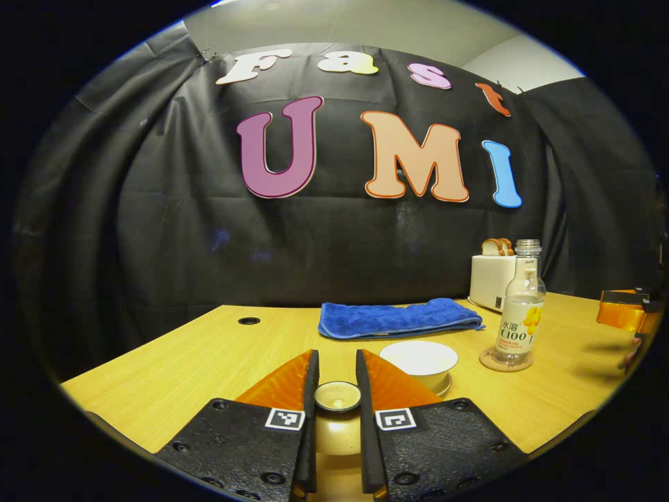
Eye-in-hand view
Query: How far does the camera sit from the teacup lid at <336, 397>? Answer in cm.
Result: 8.9
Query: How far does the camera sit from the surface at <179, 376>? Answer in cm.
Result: 18.5
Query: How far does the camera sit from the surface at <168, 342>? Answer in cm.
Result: 27.5
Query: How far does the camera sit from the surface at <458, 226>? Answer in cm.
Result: 57.3
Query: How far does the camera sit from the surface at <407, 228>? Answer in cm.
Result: 56.9
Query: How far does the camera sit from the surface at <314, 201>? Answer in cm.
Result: 55.6
